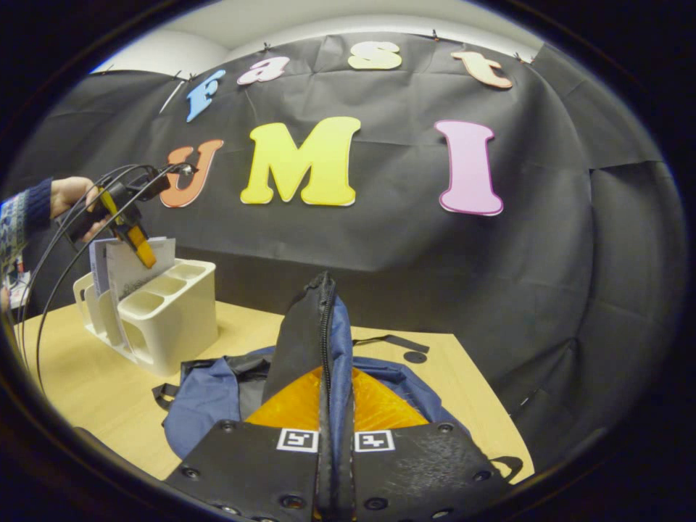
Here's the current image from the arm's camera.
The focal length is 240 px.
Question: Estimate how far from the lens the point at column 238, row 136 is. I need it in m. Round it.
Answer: 0.68

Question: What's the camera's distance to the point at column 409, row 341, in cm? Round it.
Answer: 57

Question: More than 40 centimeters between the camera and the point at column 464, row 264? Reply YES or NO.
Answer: YES

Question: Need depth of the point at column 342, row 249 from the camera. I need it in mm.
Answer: 632

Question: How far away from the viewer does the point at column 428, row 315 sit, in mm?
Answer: 619

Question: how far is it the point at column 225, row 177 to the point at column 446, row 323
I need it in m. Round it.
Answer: 0.86

